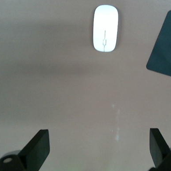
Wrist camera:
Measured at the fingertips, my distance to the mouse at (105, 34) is 11.3 inches.
